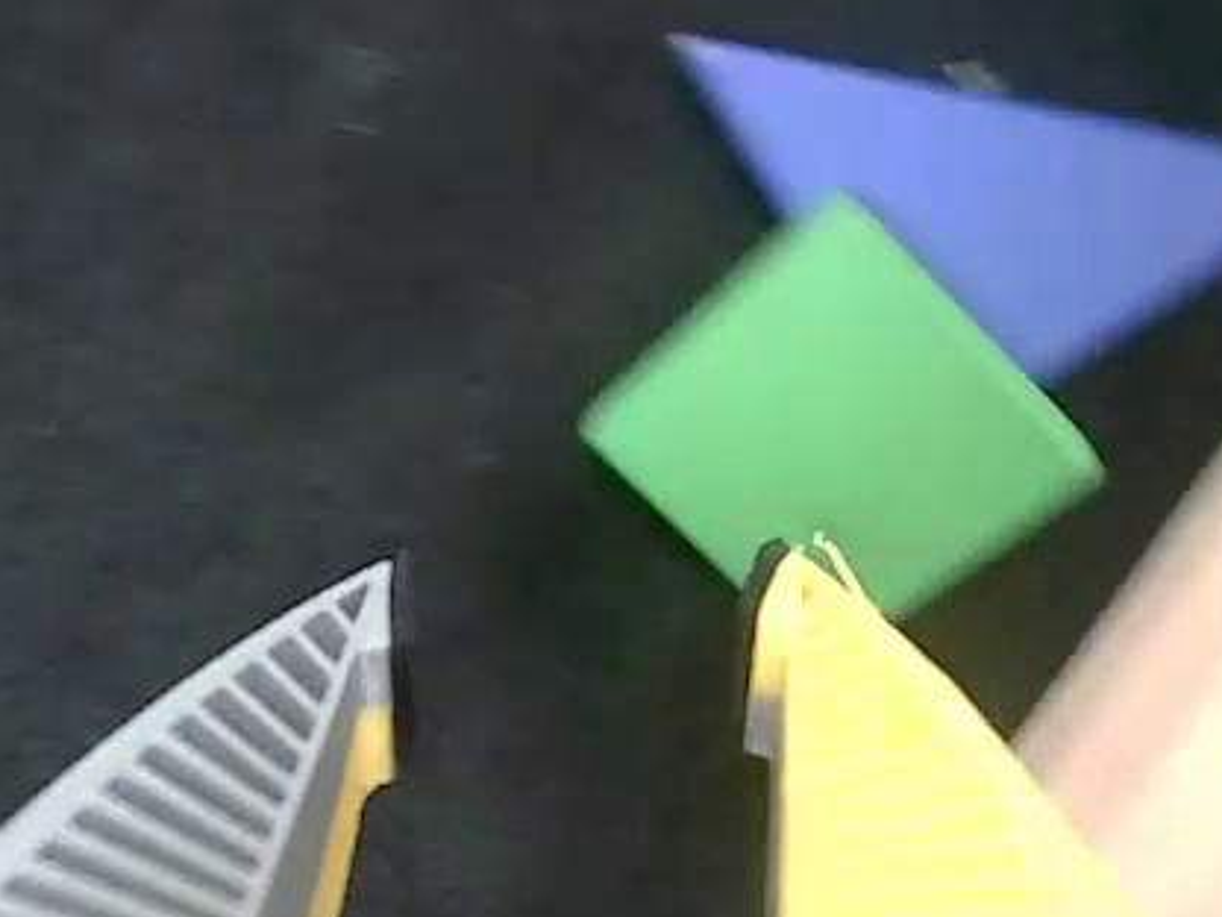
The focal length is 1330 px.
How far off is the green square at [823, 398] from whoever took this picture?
5.2 inches
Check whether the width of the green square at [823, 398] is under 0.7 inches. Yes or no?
no
